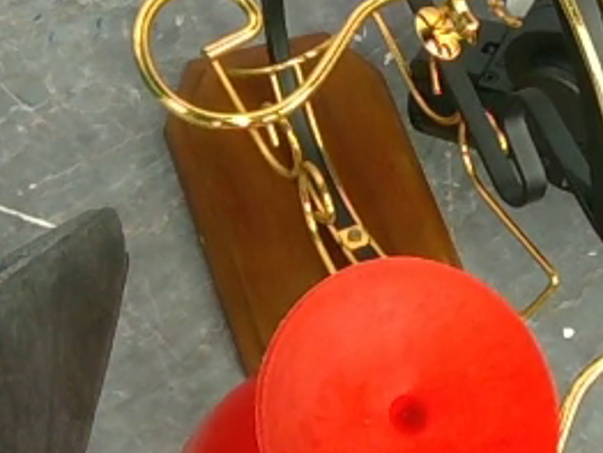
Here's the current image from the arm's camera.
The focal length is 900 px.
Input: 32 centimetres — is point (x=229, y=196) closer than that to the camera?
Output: no
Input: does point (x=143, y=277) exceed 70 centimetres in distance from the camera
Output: no
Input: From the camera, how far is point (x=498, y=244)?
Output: I'd say 54.6 centimetres.
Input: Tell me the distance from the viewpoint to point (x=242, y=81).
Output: Maybe 52.0 centimetres.
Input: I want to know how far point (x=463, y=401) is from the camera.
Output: Depth: 22.1 centimetres.
